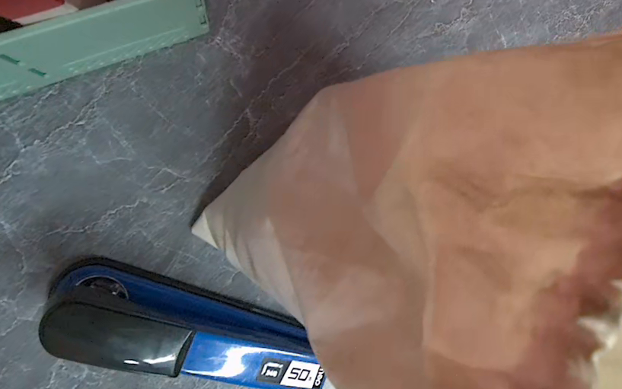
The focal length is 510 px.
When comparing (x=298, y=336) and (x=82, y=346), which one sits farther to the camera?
(x=298, y=336)

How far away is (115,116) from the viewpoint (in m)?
0.34

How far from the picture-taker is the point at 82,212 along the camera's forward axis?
1.125ft

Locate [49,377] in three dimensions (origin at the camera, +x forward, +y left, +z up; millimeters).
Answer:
(346, 134, -93)

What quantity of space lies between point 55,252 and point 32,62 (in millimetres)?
104

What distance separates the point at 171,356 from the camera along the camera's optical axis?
29.9 centimetres

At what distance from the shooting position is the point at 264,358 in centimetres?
31.5

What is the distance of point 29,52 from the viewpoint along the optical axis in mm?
270

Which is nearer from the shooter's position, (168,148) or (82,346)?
(82,346)

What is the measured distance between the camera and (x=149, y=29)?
29.5 cm

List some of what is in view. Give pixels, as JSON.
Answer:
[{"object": "cream-beige cloth soil bag", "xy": [497, 231]}]

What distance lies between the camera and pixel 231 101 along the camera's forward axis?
1.141 ft

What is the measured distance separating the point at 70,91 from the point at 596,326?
32.6 cm

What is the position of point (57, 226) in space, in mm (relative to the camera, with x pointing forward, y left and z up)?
(342, 130, -15)

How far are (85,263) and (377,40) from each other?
0.21 metres

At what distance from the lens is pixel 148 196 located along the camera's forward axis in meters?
0.35
